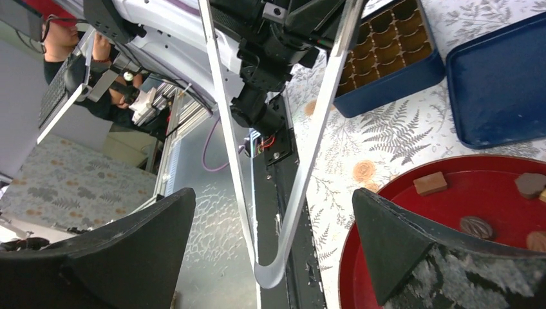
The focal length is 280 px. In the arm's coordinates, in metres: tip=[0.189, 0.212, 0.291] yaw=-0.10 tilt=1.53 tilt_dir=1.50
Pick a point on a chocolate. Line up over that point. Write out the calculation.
Chocolate: pixel (476, 228)
Where the gripper would land: (428, 284)
Gap right in the picture ≈ 0.071 m
Gap up in the picture ≈ 0.046 m
Picture right, in the arm's axes = (cos(yaw), sin(yaw)) = (cos(-0.10), sin(-0.10)) = (0.995, -0.100)
Picture up, in the arm's axes = (-sin(yaw), cos(yaw)) = (0.100, 0.995)
Move = gap right × picture right + gap up × picture up = 0.071 × (0.995, -0.100) + 0.046 × (0.100, 0.995) = (0.075, 0.039) m
Goal = tip + move = (0.189, 0.212) + (0.075, 0.039) = (0.264, 0.251) m
Length of the move = √(0.075² + 0.039²) = 0.085 m
Lined up before the move (within 0.02 m)? 0.085 ≥ 0.02, so no
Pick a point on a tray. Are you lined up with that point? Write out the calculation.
Tray: pixel (495, 64)
Where the gripper would land: (428, 284)
Gap right in the picture ≈ 0.176 m
Gap up in the picture ≈ 0.267 m
Picture right, in the arm's axes = (cos(yaw), sin(yaw)) = (cos(-0.10), sin(-0.10)) = (0.995, -0.100)
Picture up, in the arm's axes = (-sin(yaw), cos(yaw)) = (0.100, 0.995)
Move = gap right × picture right + gap up × picture up = 0.176 × (0.995, -0.100) + 0.267 × (0.100, 0.995) = (0.202, 0.248) m
Goal = tip + move = (0.189, 0.212) + (0.202, 0.248) = (0.391, 0.460) m
Length of the move = √(0.202² + 0.248²) = 0.320 m
Lined up (within 0.02 m)? 0.320 ≥ 0.02, so no
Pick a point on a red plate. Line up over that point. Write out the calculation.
Red plate: pixel (482, 196)
Where the gripper would land: (428, 284)
Gap right in the picture ≈ 0.089 m
Gap up in the picture ≈ 0.085 m
Picture right, in the arm's axes = (cos(yaw), sin(yaw)) = (cos(-0.10), sin(-0.10)) = (0.995, -0.100)
Picture up, in the arm's axes = (-sin(yaw), cos(yaw)) = (0.100, 0.995)
Move = gap right × picture right + gap up × picture up = 0.089 × (0.995, -0.100) + 0.085 × (0.100, 0.995) = (0.097, 0.076) m
Goal = tip + move = (0.189, 0.212) + (0.097, 0.076) = (0.286, 0.288) m
Length of the move = √(0.097² + 0.076²) = 0.123 m
Lined up before the move (within 0.02 m)? 0.123 ≥ 0.02, so no
